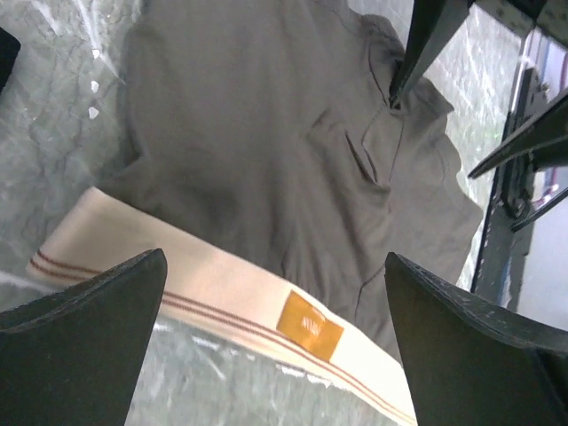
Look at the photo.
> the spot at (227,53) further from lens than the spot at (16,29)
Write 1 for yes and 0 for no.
1
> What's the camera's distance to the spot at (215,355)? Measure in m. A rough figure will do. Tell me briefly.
Looks like 0.19 metres.
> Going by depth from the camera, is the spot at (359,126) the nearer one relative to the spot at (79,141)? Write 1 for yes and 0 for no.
0
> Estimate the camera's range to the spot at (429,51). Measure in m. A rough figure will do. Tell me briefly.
The depth is 0.23 metres.
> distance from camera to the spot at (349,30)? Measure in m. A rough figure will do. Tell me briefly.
0.26 metres.
